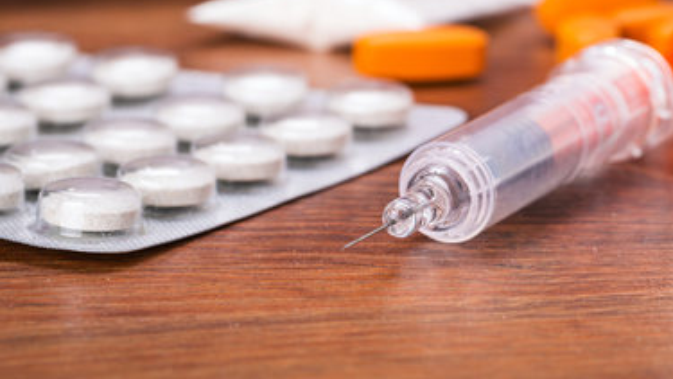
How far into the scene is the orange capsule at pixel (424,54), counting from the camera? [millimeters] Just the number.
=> 274
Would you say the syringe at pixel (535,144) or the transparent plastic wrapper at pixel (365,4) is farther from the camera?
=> transparent plastic wrapper
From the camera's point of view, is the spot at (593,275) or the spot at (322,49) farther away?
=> spot at (322,49)
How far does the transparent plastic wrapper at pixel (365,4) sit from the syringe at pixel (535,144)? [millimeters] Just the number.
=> 69
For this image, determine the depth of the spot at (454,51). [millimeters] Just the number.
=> 274
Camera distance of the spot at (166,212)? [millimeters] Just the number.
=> 223
